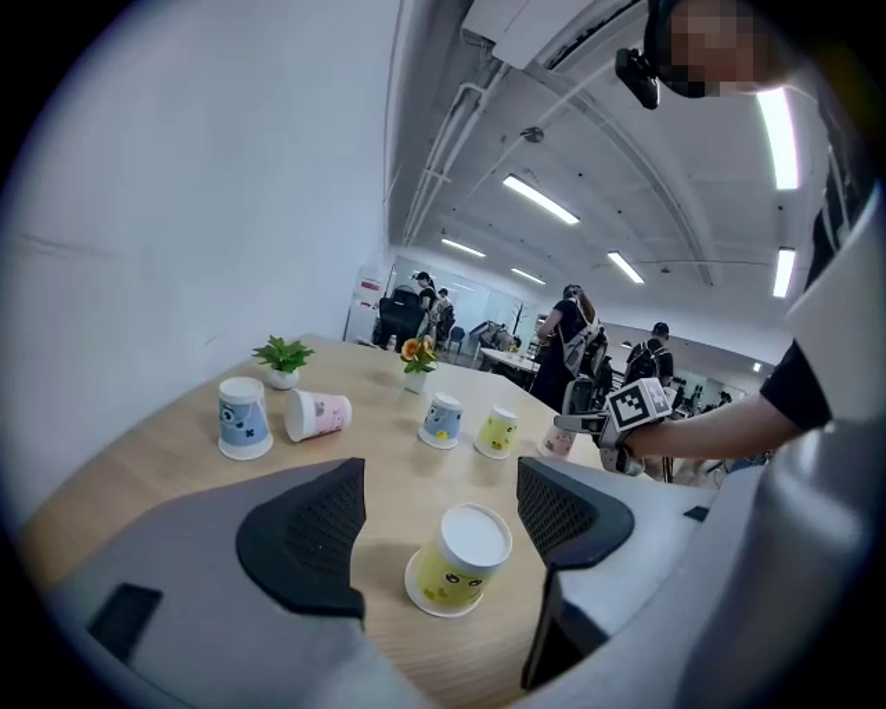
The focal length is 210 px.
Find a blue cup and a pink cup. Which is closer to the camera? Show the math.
Blue cup: at (440, 427), depth ≈ 34.3 cm
Pink cup: at (312, 414), depth ≈ 24.2 cm
Compare the depths: 24.2 < 34.3
Closer to the camera: pink cup
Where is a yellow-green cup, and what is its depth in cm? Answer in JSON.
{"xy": [496, 436], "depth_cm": 35.7}
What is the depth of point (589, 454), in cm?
44.7
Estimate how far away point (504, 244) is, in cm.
500.7
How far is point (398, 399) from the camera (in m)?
0.49
